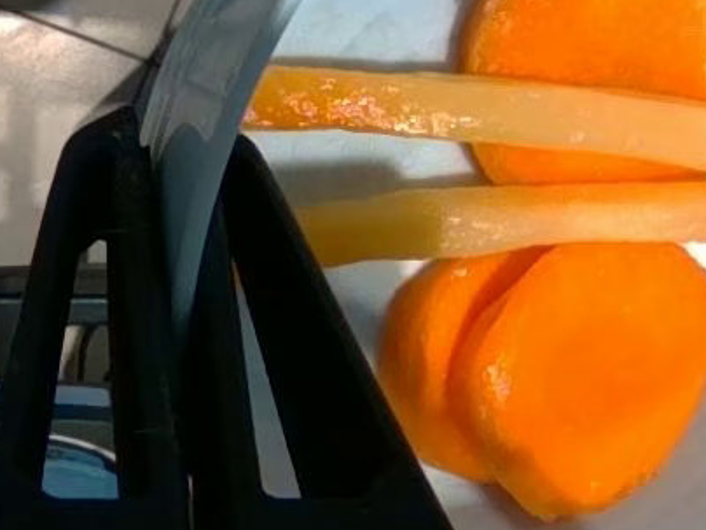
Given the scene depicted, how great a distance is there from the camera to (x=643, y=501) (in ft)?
0.80

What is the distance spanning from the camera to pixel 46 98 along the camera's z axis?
74.1 cm

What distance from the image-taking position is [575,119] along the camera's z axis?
202 millimetres

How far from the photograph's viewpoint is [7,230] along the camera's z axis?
0.77m

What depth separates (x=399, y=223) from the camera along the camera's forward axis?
19.8 cm
